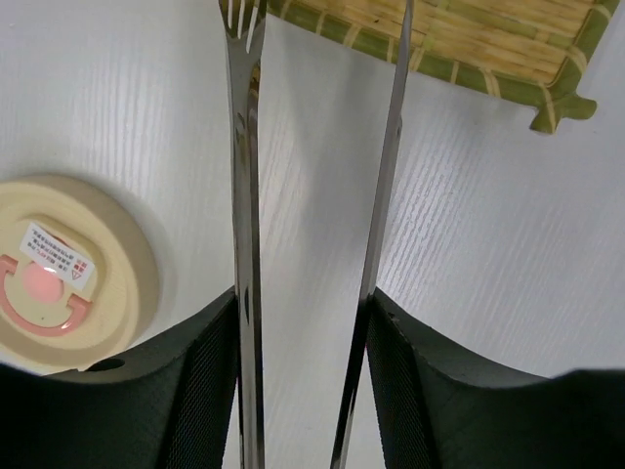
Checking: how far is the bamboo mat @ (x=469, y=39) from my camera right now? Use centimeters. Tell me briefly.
Along the camera's viewing axis, the bamboo mat @ (x=469, y=39) is 15.9 centimeters out.
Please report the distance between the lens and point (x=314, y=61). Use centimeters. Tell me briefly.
The z-distance from the camera to point (x=314, y=61) is 17.7 centimeters.
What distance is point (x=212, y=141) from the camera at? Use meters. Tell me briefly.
Along the camera's viewing axis, point (x=212, y=141) is 0.194 meters out.
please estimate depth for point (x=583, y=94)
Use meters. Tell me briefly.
Point (x=583, y=94) is at a depth of 0.169 meters.
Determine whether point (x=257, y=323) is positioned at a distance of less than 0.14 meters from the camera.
No.
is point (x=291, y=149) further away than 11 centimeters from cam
Yes.
